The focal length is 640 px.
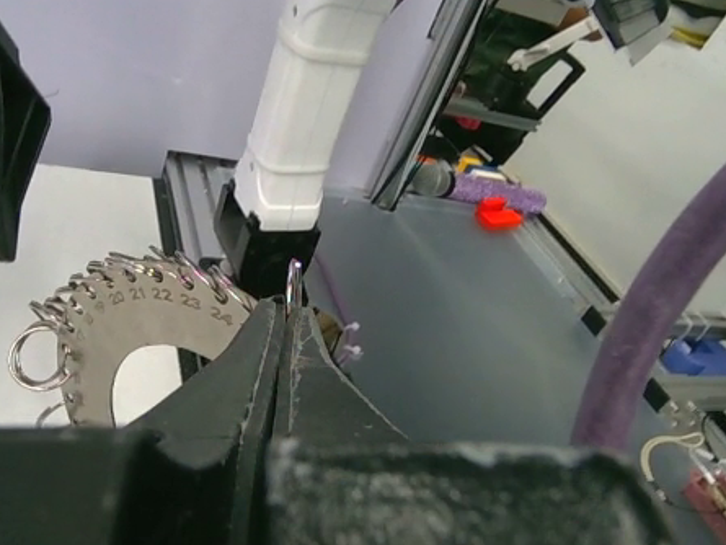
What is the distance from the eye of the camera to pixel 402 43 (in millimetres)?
776

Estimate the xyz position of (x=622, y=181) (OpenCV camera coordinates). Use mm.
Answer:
(1053, -371, 2689)

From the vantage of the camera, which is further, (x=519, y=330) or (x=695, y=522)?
(x=519, y=330)

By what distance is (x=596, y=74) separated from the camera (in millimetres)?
2821

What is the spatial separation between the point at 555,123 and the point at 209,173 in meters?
2.522

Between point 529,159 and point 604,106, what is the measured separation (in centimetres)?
45.5

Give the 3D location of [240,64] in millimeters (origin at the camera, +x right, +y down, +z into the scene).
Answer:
(-144, -244, 735)

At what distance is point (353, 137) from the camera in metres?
0.842

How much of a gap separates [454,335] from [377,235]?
17.6 cm

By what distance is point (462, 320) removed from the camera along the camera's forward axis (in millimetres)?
757

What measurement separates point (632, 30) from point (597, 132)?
7.330 feet

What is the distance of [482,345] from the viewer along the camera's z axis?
73.4cm

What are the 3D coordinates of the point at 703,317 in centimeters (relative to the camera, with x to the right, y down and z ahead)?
(45.8, 6.0, 90.4)

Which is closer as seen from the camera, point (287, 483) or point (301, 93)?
point (287, 483)

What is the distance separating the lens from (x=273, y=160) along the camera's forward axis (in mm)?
453

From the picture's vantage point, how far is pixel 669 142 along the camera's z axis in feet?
8.260

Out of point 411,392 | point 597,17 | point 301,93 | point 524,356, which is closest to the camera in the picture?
point 301,93

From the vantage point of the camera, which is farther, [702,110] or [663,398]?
[702,110]

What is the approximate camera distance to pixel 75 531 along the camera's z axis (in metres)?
0.031

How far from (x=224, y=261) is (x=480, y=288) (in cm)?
34.2

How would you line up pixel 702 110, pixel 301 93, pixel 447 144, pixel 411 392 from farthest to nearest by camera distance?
pixel 702 110
pixel 447 144
pixel 411 392
pixel 301 93

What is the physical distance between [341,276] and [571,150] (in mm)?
2444

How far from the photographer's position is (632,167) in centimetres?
265.6
